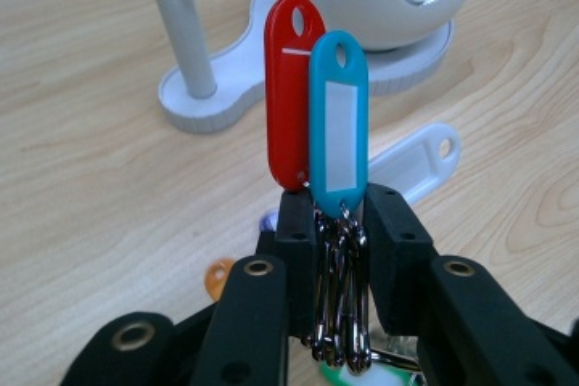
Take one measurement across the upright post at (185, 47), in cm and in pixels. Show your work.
Real span ≈ 1.9 cm
Endpoints: (174, 51), (205, 41)
Apparent span = √((205 - 174)² + (51 - 41)²) = 33 px
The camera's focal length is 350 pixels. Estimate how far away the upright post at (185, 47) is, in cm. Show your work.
Distance from the camera = focal length × real span / apparent span = 350 × 1.9 / 33 = 20.2 cm
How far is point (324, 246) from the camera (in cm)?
9.4
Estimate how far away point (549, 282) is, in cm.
19.8
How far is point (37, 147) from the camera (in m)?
0.227
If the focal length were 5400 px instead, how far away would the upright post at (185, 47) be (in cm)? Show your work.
Distance from the camera = focal length × real span / apparent span = 5400 × 1.9 / 33 = 310.9 cm
